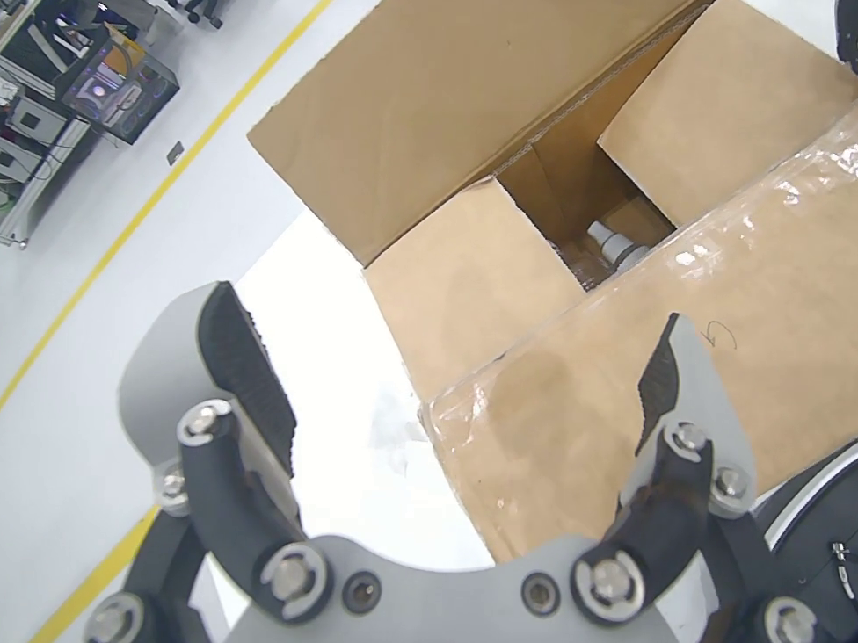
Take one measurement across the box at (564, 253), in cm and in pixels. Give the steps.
Physical span ≈ 31.3 cm
Endpoints: (408, 371), (827, 57)
Apparent span = √((827 − 408)² + (371 − 57)²) = 524 px
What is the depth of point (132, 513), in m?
1.428
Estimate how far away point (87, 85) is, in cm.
207.4
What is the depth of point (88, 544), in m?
1.482
